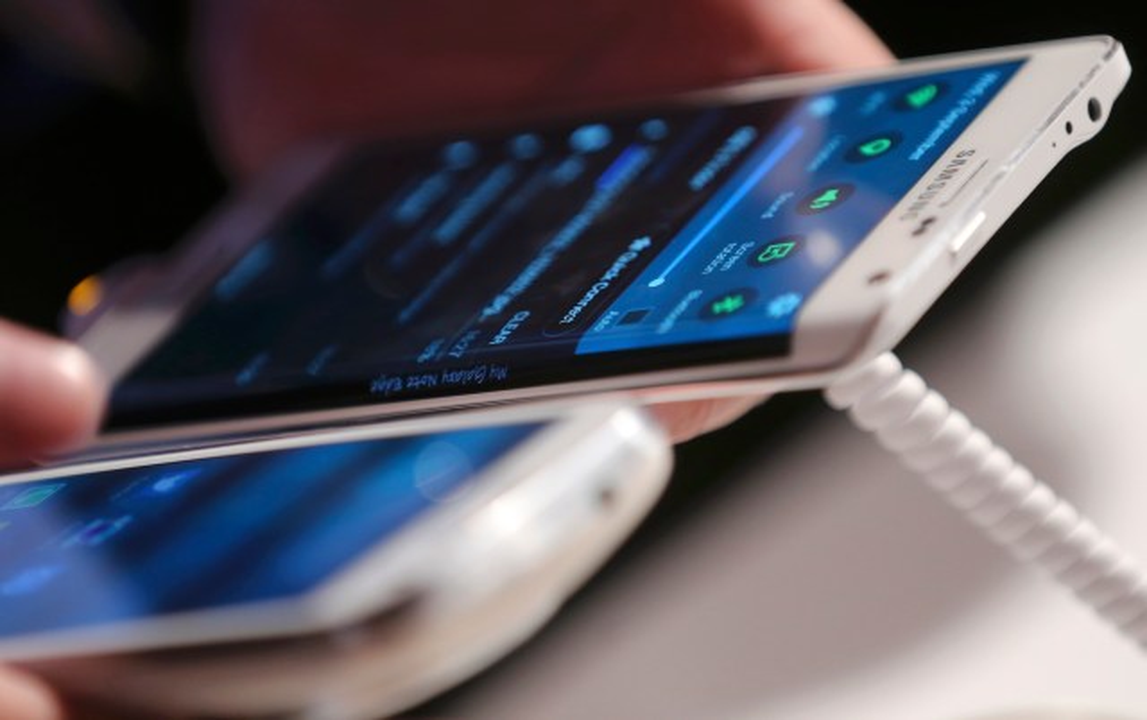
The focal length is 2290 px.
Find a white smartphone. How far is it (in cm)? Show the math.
Location: (595, 251)
Endpoints: (94, 351), (1097, 129)
Size in pixels = √((1097 - 94)² + (351 - 129)²) = 1027 px
Physical size ≈ 15.3 cm
Distance = focal length × physical size / size in pixels = 2290 × 15.3 / 1027 = 34.1 cm
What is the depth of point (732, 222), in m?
0.329
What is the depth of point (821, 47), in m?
0.390
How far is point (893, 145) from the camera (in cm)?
32.9
